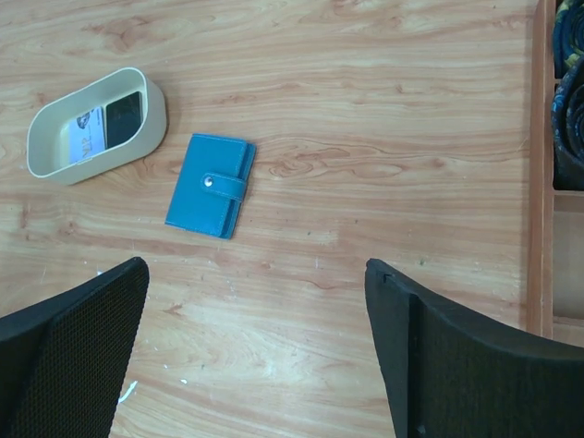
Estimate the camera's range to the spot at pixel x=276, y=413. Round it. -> 14 inches.
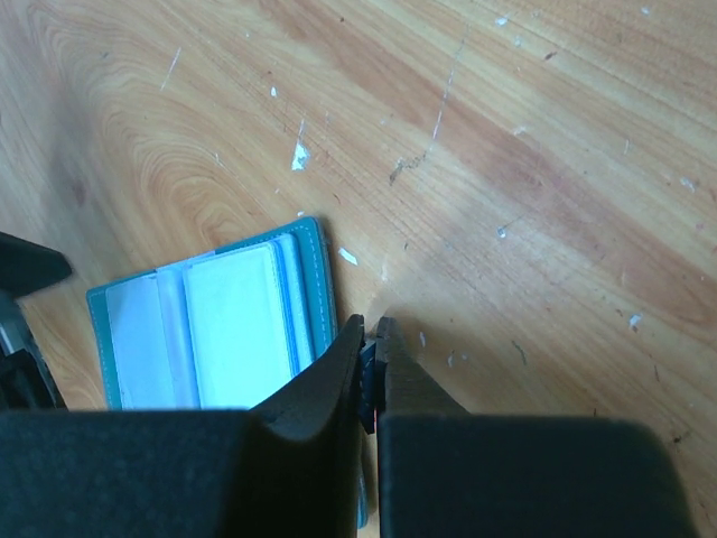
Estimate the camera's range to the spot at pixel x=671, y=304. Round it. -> 4 inches.
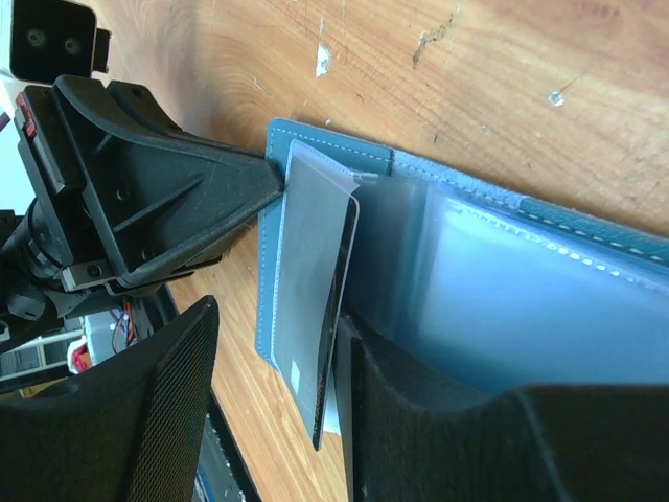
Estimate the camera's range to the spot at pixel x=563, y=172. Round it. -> 4 inches.
